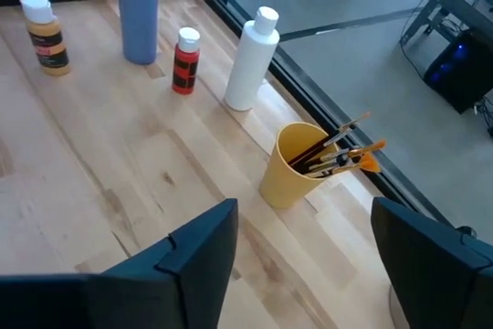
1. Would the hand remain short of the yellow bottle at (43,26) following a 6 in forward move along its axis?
yes
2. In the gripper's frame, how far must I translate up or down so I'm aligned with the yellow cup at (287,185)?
down by 9.7 cm
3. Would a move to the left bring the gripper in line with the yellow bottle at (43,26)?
yes
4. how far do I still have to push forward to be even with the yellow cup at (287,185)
about 22.7 cm
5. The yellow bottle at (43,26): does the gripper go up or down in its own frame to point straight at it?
up
